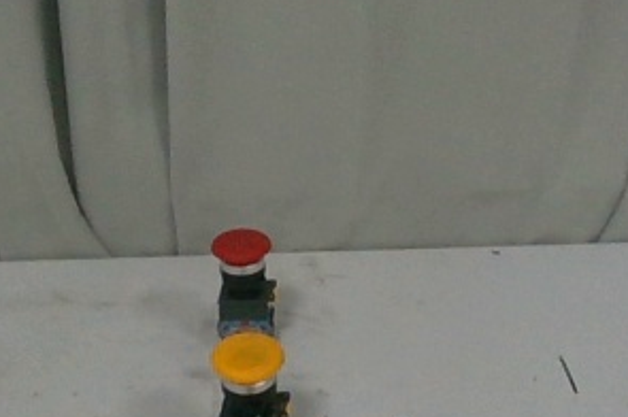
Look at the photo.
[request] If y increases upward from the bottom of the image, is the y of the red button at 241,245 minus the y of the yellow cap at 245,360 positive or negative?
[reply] positive
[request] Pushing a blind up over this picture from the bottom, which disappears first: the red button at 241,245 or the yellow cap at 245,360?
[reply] the yellow cap
